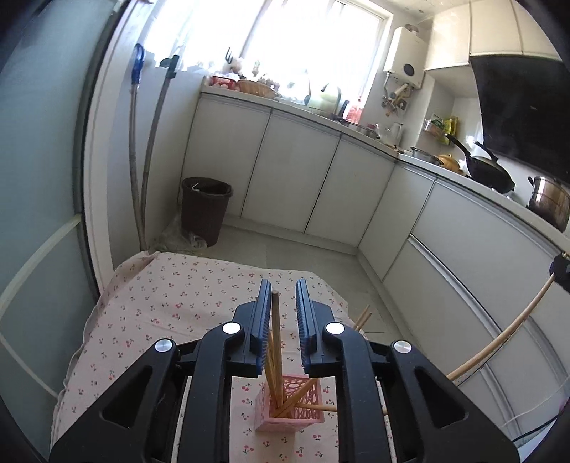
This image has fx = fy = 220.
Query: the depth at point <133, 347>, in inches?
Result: Around 11.0 in.
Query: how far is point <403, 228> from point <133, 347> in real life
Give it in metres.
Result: About 1.204 m apart.
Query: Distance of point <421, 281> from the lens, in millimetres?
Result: I'd estimate 837 mm.
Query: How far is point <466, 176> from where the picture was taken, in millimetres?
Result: The camera is 1014 mm from point <466, 176>.
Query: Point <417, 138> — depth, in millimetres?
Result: I'd estimate 1355 mm.
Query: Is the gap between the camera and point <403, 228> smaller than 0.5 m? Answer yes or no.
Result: No
